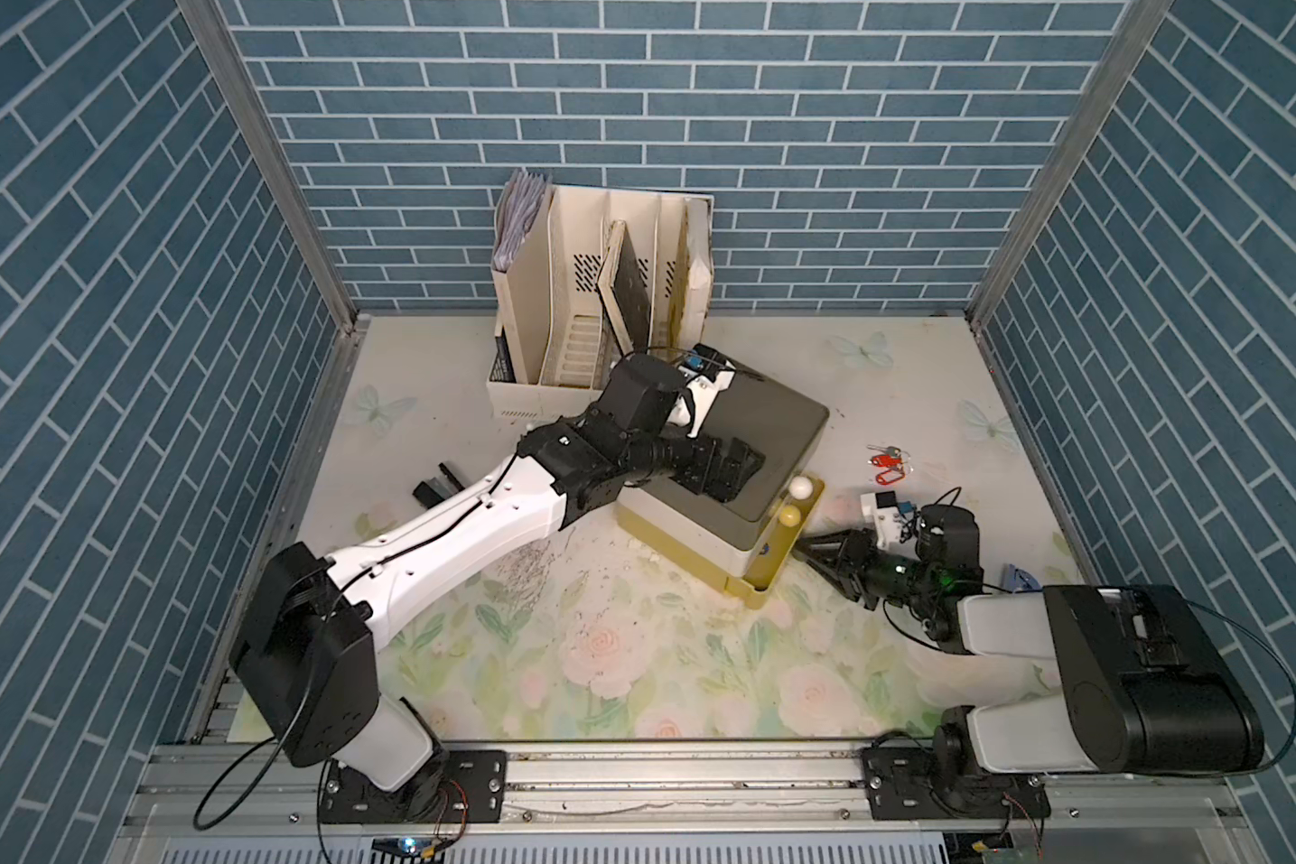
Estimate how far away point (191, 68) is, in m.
0.85
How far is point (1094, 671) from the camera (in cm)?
45.9
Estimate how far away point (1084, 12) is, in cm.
86.3
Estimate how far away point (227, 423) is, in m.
0.91
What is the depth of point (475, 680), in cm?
83.3
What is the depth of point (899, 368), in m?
1.16
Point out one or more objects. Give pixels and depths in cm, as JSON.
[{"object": "red key ring keys", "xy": [890, 458], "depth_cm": 104.9}, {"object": "white file organizer rack", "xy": [599, 277], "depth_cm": 99.3}, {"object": "purple paper folder", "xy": [522, 198], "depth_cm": 96.5}]
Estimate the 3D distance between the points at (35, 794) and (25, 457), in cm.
31.7
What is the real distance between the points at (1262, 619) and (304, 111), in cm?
134.0
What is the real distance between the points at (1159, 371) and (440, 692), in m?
0.99
